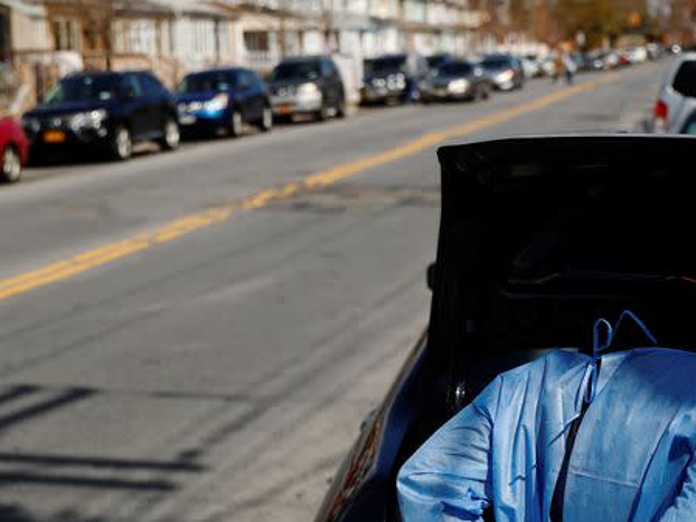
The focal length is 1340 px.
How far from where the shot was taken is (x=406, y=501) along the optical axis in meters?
2.64

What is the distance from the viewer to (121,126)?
26.5 m

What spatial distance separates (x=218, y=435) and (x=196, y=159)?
19381mm

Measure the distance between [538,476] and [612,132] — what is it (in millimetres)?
993

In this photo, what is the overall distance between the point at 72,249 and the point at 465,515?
12.3m

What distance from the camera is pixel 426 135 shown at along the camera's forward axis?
100ft

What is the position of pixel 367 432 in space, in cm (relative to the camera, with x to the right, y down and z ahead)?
(5, 48, 372)

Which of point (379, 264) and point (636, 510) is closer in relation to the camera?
point (636, 510)

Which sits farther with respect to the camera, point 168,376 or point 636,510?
point 168,376

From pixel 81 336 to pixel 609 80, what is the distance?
206 feet

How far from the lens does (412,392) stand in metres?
3.38

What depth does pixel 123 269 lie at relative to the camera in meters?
13.1

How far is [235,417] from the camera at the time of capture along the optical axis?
7755mm

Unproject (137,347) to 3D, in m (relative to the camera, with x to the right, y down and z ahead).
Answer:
(-1.49, 0.61, 9.61)

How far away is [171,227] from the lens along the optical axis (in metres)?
16.1

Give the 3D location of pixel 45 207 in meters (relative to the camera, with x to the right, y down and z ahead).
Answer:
(-4.12, -0.73, 18.73)

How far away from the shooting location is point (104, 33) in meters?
43.9

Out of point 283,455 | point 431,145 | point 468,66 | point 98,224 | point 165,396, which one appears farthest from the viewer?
point 468,66

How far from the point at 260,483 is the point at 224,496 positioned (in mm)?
225

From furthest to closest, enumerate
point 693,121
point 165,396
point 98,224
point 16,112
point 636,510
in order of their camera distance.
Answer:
point 16,112, point 98,224, point 693,121, point 165,396, point 636,510

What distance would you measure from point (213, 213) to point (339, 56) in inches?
1241

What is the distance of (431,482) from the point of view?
2625mm
